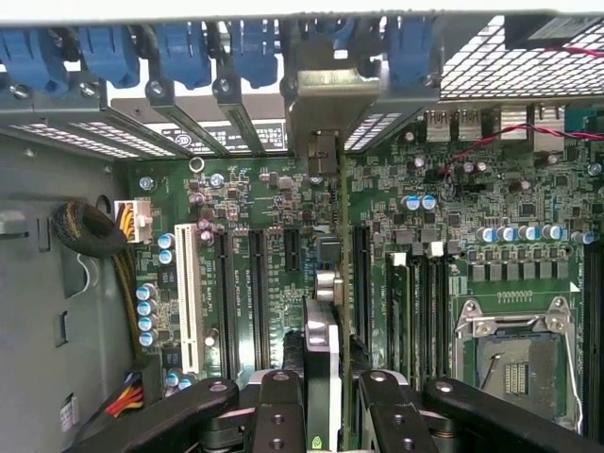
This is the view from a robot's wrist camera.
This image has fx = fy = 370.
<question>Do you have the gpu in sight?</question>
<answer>Yep.</answer>
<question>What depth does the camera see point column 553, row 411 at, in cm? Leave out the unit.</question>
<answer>23</answer>
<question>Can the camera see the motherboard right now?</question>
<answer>Yep.</answer>
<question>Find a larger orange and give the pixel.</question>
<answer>Not in this picture.</answer>
